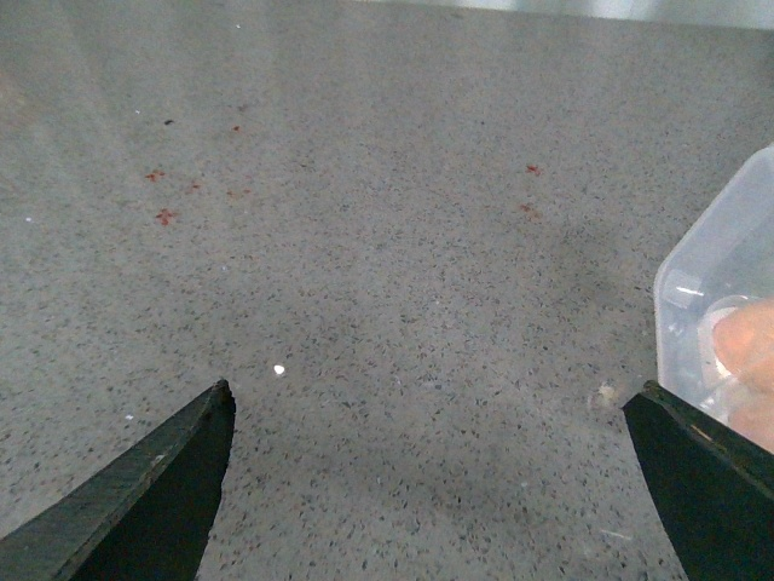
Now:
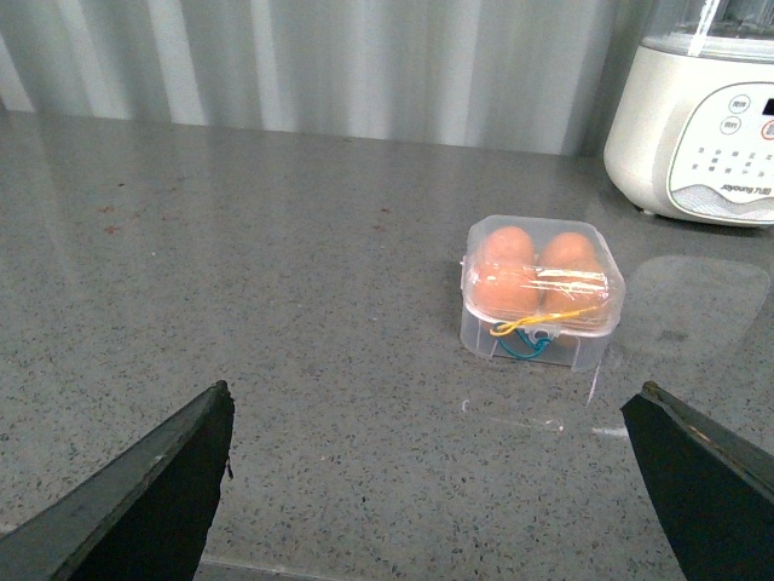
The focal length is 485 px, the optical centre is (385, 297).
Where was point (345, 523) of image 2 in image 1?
out of view
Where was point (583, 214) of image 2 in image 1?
out of view
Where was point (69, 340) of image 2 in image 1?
hidden
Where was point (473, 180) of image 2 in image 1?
[652, 97]
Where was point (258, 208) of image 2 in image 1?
[353, 168]
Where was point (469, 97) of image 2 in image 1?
out of view
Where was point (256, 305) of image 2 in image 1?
[377, 386]
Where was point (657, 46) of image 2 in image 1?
out of view
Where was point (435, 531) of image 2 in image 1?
out of view
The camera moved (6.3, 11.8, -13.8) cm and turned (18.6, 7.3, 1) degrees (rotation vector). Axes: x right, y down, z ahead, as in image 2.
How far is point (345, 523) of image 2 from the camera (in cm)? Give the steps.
In image 1: out of view, so can't triangulate
Estimated depth ≈ 21.8 cm
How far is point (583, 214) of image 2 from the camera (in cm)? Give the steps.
In image 1: out of view, so can't triangulate
Estimated depth ≈ 53.8 cm
